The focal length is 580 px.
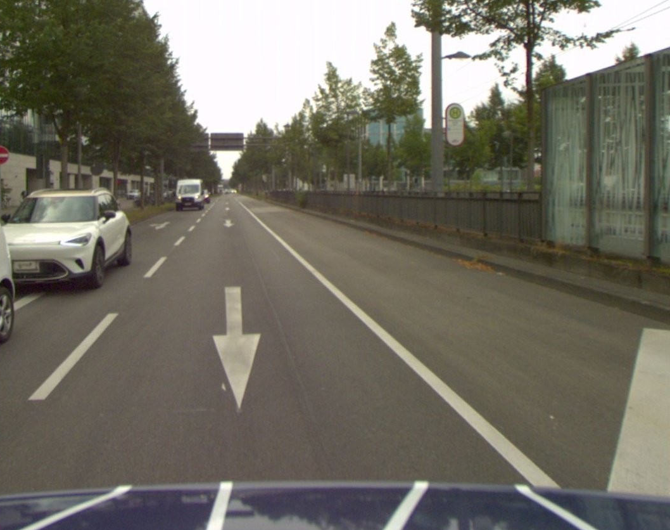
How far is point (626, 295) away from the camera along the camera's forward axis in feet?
27.5

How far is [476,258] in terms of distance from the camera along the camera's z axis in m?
12.2

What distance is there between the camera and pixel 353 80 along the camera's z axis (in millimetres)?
30128

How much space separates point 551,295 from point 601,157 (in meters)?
2.12

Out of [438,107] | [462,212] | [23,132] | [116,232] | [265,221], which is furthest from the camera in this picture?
[23,132]

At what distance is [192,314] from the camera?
24.9ft

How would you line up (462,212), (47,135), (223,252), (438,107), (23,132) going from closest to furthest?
(462,212) → (223,252) → (438,107) → (23,132) → (47,135)

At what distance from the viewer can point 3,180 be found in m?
44.1

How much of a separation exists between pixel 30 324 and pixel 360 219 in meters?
17.2

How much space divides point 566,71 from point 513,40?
151 feet

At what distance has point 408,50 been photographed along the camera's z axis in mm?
20471

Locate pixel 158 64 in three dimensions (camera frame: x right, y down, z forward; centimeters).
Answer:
(-620, -695, 1873)

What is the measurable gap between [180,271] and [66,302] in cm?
337

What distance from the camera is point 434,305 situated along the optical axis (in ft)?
27.5

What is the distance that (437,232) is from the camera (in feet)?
50.4

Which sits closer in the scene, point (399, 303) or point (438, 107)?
point (399, 303)

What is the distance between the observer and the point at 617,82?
8613mm

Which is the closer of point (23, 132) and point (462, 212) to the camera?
point (462, 212)

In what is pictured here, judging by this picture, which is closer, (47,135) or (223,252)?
(223,252)

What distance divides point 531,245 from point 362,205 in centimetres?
1274

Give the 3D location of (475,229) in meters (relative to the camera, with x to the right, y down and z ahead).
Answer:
(2.87, -0.82, 13.16)

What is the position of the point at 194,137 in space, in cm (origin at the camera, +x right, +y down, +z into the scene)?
(-1012, -898, 3910)

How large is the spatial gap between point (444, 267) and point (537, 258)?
6.59ft
